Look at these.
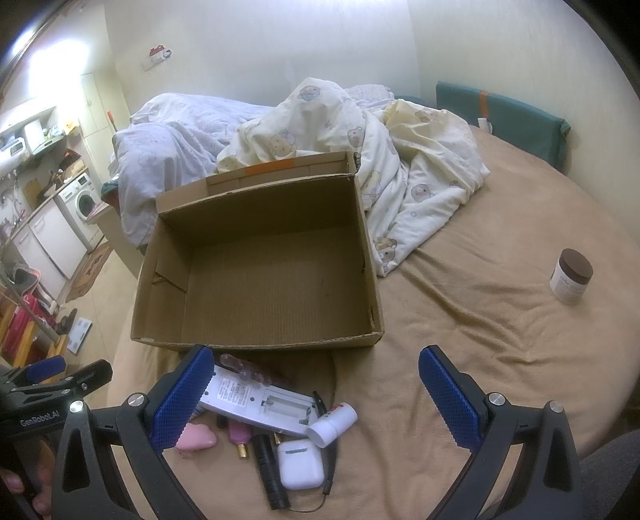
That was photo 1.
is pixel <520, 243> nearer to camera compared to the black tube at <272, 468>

No.

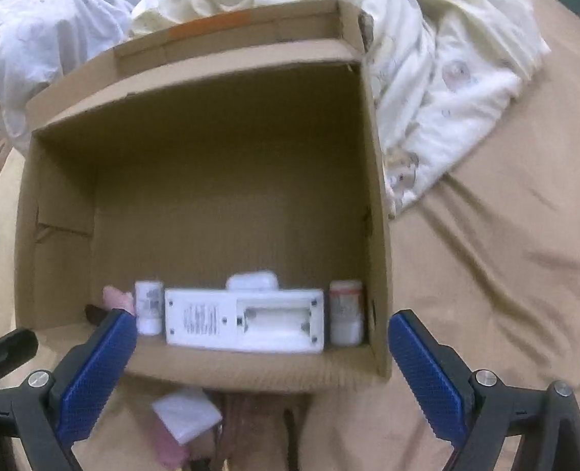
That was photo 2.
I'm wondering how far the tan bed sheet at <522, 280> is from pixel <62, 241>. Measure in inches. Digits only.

16.7

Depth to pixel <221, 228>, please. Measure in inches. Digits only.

10.6

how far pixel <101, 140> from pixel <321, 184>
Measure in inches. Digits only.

8.0

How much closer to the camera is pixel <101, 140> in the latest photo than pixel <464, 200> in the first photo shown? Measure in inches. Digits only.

6.9

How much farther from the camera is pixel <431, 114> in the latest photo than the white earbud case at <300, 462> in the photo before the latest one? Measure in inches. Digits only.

3.9

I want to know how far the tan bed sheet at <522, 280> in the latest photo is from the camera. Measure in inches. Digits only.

8.6

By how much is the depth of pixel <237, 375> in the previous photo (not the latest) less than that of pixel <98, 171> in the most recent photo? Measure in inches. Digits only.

2.8

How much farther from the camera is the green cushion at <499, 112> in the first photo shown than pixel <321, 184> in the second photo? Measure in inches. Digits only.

17.6

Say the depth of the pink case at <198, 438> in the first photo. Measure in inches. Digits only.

8.1

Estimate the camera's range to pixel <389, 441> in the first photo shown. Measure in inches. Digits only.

7.7

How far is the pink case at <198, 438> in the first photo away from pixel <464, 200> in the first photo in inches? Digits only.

22.7

